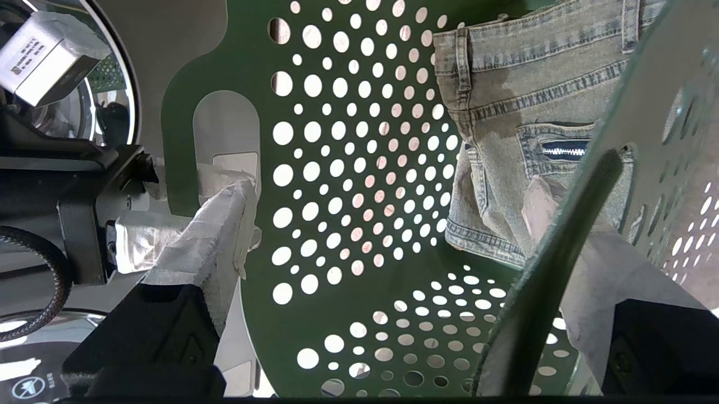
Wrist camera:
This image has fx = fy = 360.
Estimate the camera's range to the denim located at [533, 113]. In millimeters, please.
Roughly 345 mm.
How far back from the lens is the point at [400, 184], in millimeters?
Roughly 431 mm.
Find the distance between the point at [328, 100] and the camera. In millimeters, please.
Roughly 349 mm.
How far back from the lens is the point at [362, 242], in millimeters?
Roughly 421 mm.
